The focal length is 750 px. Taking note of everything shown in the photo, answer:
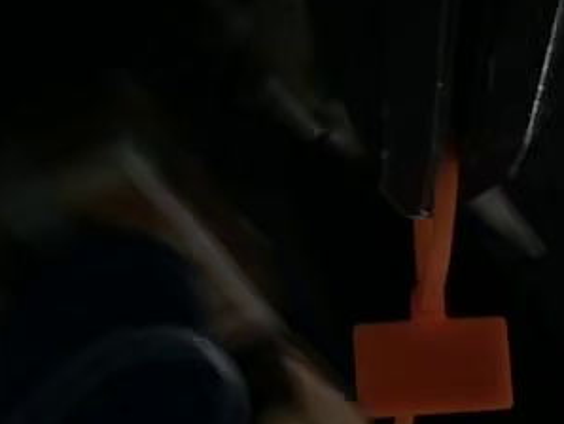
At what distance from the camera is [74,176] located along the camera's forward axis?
3.161ft

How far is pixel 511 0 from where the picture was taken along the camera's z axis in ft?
0.219

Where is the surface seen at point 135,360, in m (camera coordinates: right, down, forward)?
(-0.168, 0.173, 0.883)

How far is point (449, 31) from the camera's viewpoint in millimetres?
70

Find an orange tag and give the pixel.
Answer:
(430, 364)

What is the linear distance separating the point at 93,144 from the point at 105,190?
5.6 cm

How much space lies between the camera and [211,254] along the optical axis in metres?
1.058

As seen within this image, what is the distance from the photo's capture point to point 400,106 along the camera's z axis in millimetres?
78

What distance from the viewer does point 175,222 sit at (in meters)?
1.019

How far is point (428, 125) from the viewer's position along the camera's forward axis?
79 mm

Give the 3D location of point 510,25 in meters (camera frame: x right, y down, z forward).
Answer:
(0.021, -0.017, 0.068)

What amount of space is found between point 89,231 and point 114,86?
0.199m

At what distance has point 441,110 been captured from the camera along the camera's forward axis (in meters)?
0.078
